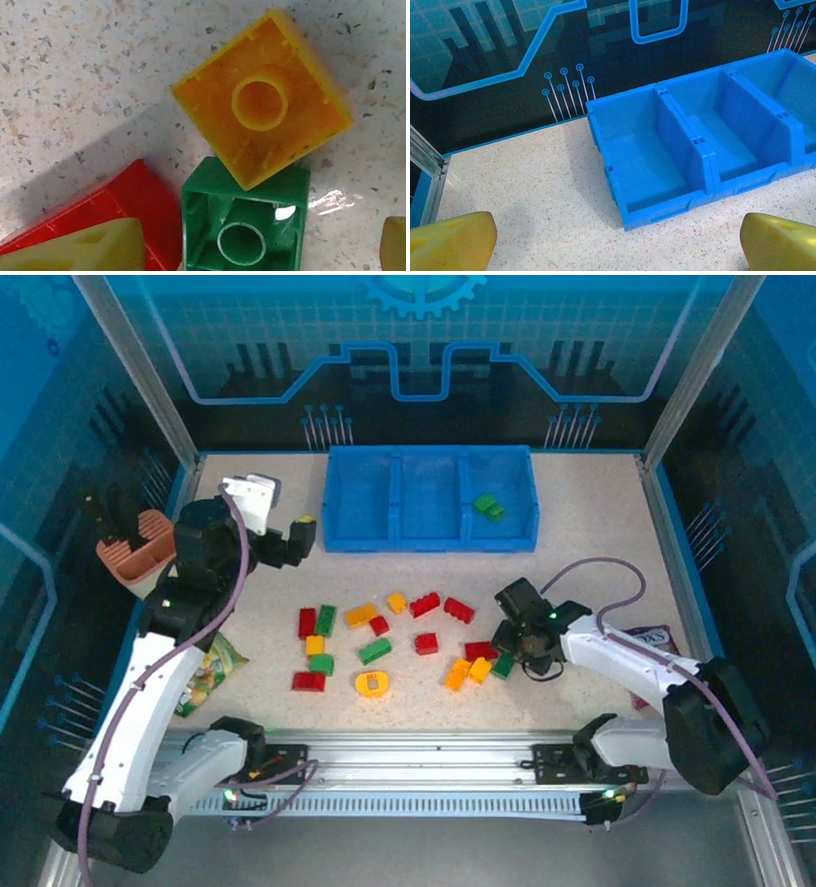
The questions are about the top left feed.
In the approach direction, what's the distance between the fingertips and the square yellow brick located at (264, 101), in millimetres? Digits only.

21

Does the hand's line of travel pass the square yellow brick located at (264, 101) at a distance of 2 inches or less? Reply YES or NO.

YES

